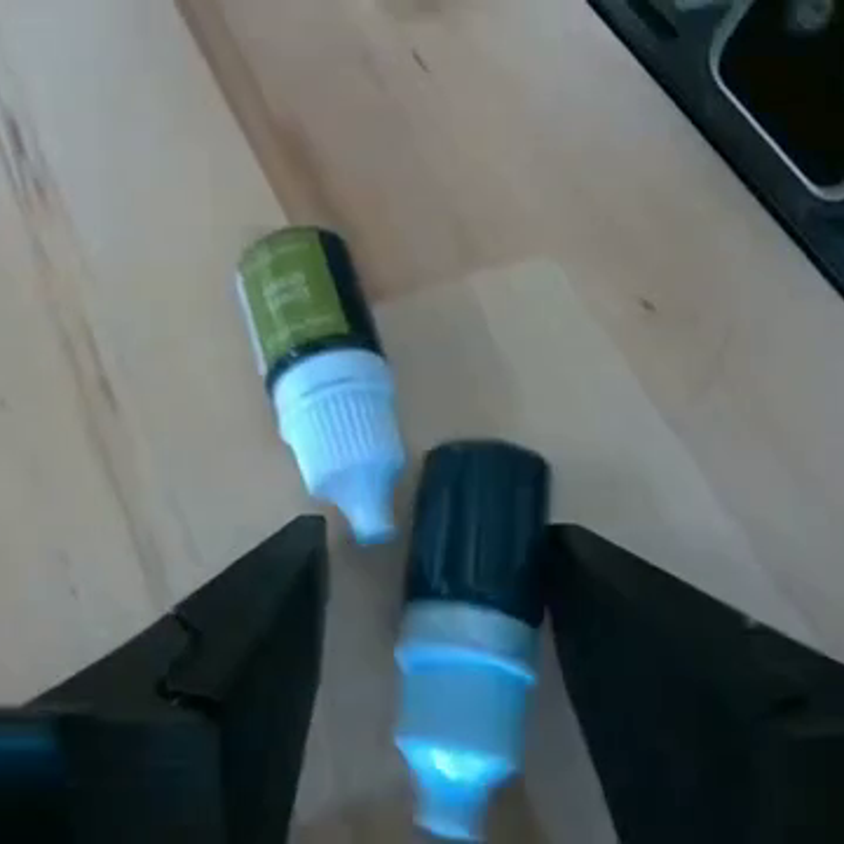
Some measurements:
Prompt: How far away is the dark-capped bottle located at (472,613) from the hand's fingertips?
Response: 1.5 centimetres away.

